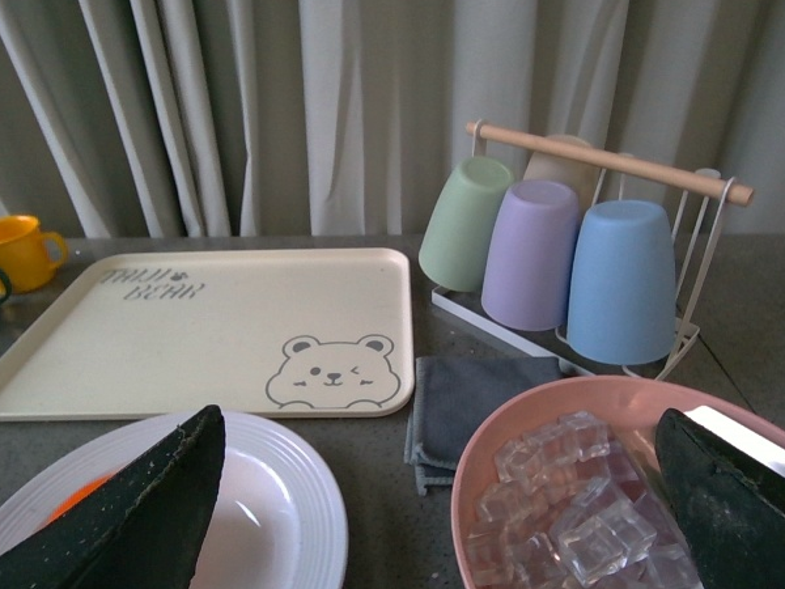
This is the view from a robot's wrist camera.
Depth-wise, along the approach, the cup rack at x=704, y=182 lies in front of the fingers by 29 centimetres.
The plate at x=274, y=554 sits 31 centimetres from the camera.
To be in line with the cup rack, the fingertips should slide 21 centimetres right.
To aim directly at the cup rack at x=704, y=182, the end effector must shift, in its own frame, down.
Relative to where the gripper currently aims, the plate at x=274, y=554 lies 8 centimetres left and 22 centimetres down.
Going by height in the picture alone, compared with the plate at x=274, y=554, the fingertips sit higher.
